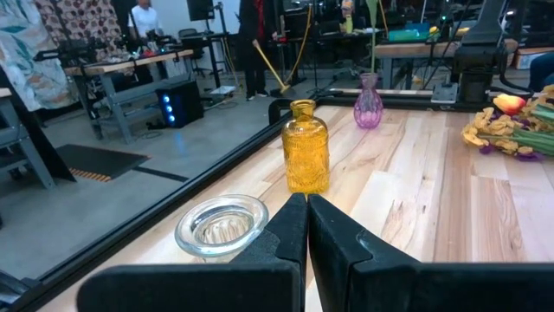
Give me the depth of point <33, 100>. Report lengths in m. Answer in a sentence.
The camera sees point <33, 100> at a depth of 4.459 metres.

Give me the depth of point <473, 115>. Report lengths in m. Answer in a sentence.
The camera sees point <473, 115> at a depth of 0.607 metres.

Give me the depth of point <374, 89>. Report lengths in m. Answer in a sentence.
The camera sees point <374, 89> at a depth of 0.580 metres.

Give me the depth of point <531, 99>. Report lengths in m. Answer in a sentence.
The camera sees point <531, 99> at a depth of 0.483 metres.

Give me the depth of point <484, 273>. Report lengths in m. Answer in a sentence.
The camera sees point <484, 273> at a depth of 0.035 metres.

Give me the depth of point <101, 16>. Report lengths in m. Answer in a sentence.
The camera sees point <101, 16> at a depth of 4.947 metres.

